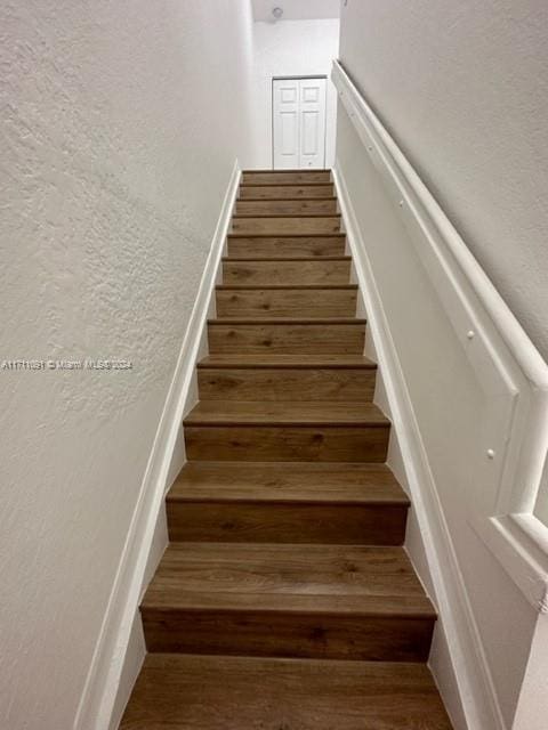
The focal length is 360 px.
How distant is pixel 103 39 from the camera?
83 centimetres

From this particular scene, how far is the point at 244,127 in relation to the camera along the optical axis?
3229 mm

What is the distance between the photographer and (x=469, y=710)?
0.75 meters

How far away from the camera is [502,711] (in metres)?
0.67

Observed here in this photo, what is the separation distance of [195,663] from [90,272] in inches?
40.3

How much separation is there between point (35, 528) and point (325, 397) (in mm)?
1111

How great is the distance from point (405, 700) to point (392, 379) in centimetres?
90

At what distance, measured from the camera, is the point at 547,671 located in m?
0.61

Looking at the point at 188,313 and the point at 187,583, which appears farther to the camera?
the point at 188,313

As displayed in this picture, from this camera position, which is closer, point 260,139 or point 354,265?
point 354,265

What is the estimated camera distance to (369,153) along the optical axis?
146 centimetres

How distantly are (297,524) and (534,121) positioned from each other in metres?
1.12

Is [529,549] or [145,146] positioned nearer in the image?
[529,549]

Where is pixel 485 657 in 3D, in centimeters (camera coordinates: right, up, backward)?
(43, -59, -73)

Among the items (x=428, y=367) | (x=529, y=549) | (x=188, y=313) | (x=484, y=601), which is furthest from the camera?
(x=188, y=313)

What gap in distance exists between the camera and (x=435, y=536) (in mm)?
969

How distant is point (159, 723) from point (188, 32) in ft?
7.70

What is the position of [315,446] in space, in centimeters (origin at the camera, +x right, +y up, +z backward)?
(15, -30, -134)

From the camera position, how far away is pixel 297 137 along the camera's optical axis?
475 cm

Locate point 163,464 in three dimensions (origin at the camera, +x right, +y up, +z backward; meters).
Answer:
(-0.36, -0.33, -1.19)

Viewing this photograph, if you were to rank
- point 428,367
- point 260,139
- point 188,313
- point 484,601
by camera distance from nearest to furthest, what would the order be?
point 484,601, point 428,367, point 188,313, point 260,139

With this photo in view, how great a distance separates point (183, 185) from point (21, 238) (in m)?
1.00

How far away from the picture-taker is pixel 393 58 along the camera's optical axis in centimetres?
135
